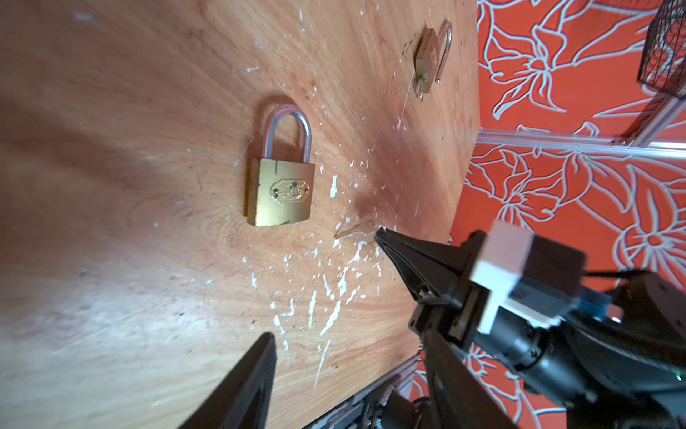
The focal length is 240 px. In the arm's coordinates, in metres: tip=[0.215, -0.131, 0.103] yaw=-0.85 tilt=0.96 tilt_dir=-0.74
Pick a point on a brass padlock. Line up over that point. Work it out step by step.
Brass padlock: pixel (282, 181)
Spot straight below the gripper: (216, 261)
Offset right in the image ≈ 0.041 m
Offset up in the image ≈ 0.040 m
Image right, in the arm's axes = (cos(yaw), sin(yaw)) = (cos(-0.85), sin(-0.85)) = (0.660, -0.751)
Image up, in the arm's axes = (-sin(yaw), cos(yaw)) = (0.751, 0.660)
Move = offset right × image right + offset up × image up = 0.041 × (0.660, -0.751) + 0.040 × (0.751, 0.660) = (0.057, -0.004) m
Goal = tip + move = (0.215, -0.131) + (0.057, -0.004) = (0.272, -0.135) m
Distance to move = √(0.057² + (-0.004)²) = 0.057 m
Lined up already (within 0.02 m)? 0.057 ≥ 0.02, so no
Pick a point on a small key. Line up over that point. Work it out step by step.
Small key: pixel (365, 227)
Spot straight below the gripper: (216, 261)
Offset right in the image ≈ 0.172 m
Offset up in the image ≈ -0.046 m (as if seen from straight overhead; perspective puts the point's pixel above the landing spot)
Image right, in the arm's axes = (cos(yaw), sin(yaw)) = (cos(-0.85), sin(-0.85)) = (0.660, -0.751)
Image up, in the arm's axes = (-sin(yaw), cos(yaw)) = (0.751, 0.660)
Move = offset right × image right + offset up × image up = 0.172 × (0.660, -0.751) + (-0.046) × (0.751, 0.660) = (0.079, -0.160) m
Goal = tip + move = (0.215, -0.131) + (0.079, -0.160) = (0.294, -0.291) m
Distance to move = √(0.079² + (-0.160)²) = 0.178 m
Lined up already (within 0.02 m)? 0.178 ≥ 0.02, so no
